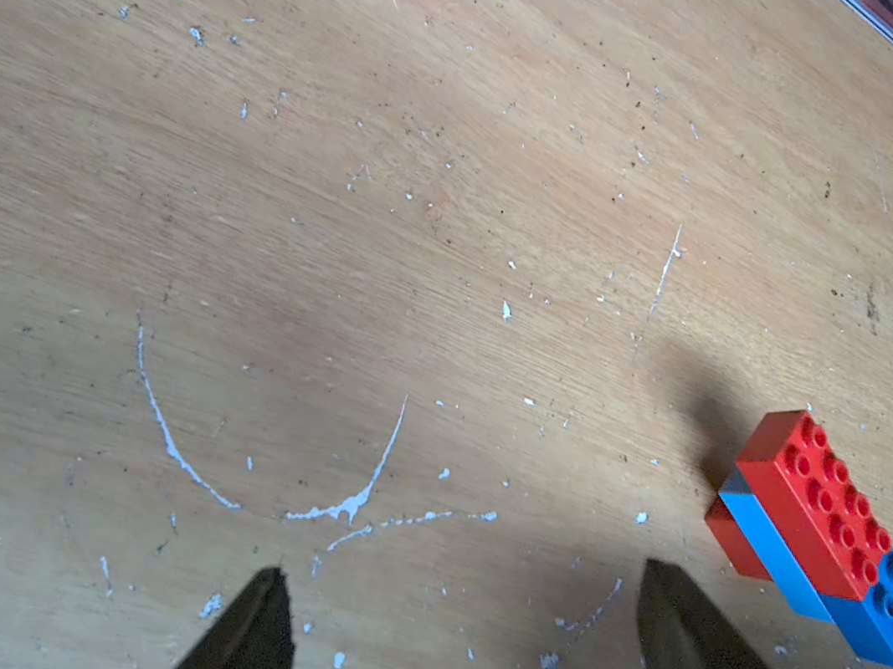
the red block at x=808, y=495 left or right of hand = right
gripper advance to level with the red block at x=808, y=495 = 4.0 in
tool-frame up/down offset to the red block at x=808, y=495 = 3.5 in down
